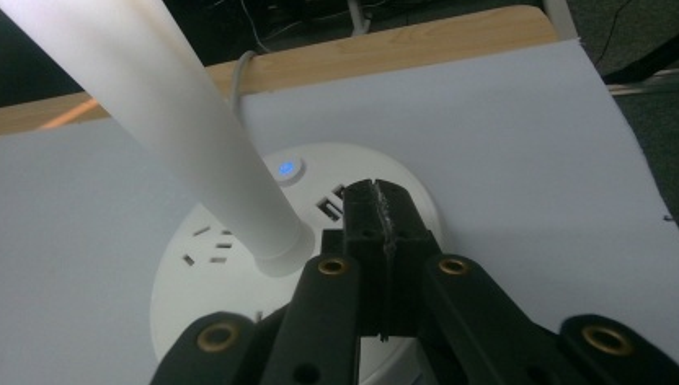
Where in the image do you see the lit button, and how far from the camera (in centimetres)? Answer "null" if you can't see it.
column 286, row 168, 16.0 cm
how far between point column 168, row 141 and the upright stem at column 188, row 119
Answer "null" if you can't see it.
Approx. 0.7 cm.
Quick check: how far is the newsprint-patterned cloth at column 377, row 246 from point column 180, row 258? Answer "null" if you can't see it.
null
